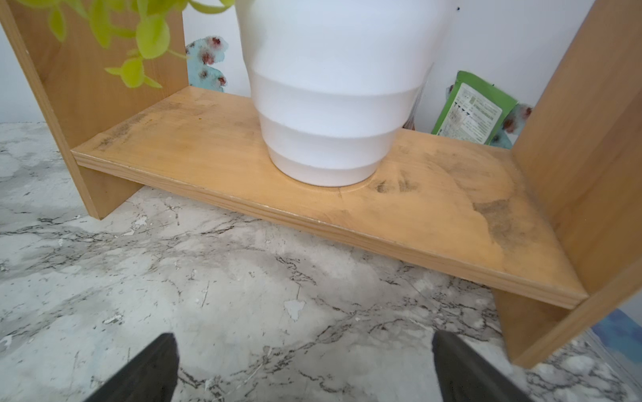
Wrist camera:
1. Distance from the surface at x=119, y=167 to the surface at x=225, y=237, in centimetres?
10.0 centimeters
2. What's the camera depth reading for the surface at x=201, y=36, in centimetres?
35.7 centimeters
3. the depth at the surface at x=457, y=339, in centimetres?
9.4 centimeters
